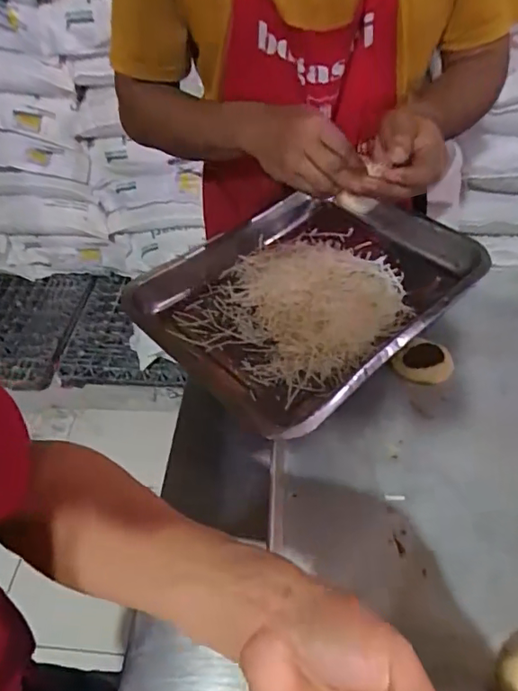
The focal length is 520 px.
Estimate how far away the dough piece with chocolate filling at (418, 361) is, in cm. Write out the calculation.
Opposite edges: (390, 362), (454, 363)
Real size ≈ 6.6 cm
Size in the image = sqrt((454 - 390)^2 + (363 - 362)^2) = 64 px
Distance from the camera = focal length * real size / size in the image = 520 * 6.6 / 64 = 53.6 cm
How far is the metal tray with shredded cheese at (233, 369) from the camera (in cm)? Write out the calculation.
Opposite edges: (218, 400), (423, 216)
Real size ≈ 30.4 cm
Size in the image = sqrt((423 - 218)^2 + (400 - 216)^2) = 275 px
Distance from the camera = focal length * real size / size in the image = 520 * 30.4 / 275 = 57.5 cm
